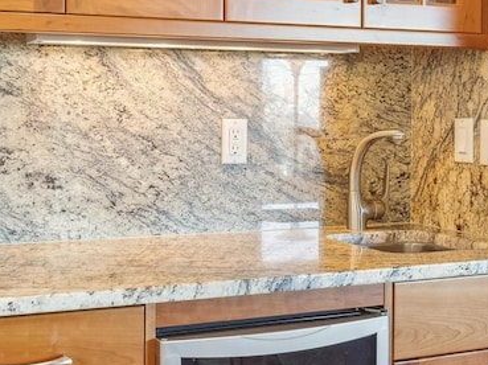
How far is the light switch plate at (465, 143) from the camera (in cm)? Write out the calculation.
Edges: (463, 117), (463, 163)
Real span ≈ 12.6 cm
Span in the image = 163 - 117 = 46 px
Focal length ≈ 890 px
Distance = focal length * real span / span in the image = 890 * 12.6 / 46 = 243.8 cm
